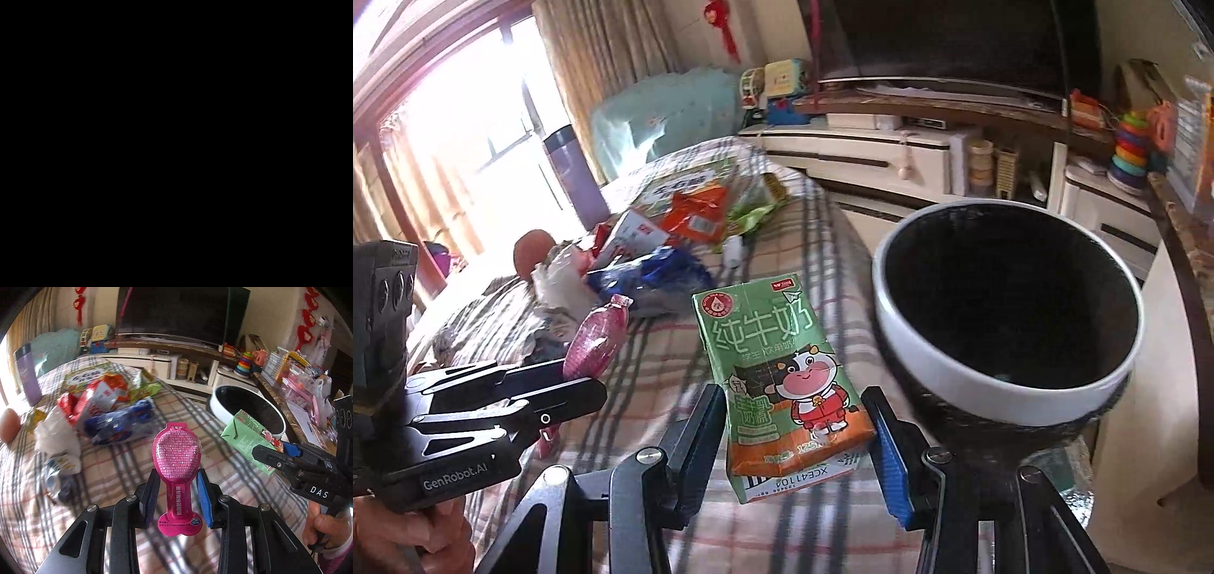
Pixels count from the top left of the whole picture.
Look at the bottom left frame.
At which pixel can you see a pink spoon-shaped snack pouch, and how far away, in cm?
(177, 457), 10.0 cm

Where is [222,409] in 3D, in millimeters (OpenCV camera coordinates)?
(94, -64, 277)

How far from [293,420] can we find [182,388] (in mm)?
1012

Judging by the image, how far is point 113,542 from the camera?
0.136 ft

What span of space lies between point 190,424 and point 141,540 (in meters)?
0.22

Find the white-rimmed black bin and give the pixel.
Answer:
[247,410]

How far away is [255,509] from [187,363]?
1267 mm

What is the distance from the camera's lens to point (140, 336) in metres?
1.08

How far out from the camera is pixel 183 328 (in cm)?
97.2

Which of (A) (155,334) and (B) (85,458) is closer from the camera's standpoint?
(B) (85,458)

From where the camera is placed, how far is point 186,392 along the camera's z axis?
125.6 cm

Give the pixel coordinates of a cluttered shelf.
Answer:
(298, 381)

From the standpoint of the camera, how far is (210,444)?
24.8cm

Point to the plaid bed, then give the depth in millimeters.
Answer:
(114, 474), 183 millimeters

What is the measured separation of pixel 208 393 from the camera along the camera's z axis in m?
1.21

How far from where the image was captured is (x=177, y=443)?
0.10 meters

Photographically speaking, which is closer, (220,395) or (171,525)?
(171,525)

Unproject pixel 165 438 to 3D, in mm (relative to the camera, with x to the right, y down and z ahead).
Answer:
(-10, 0, 103)

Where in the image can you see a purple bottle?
[27, 375]

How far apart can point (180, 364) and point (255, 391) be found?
734mm

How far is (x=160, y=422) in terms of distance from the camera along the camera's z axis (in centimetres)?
26.7

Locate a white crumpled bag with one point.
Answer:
(57, 436)

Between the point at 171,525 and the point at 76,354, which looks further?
the point at 76,354
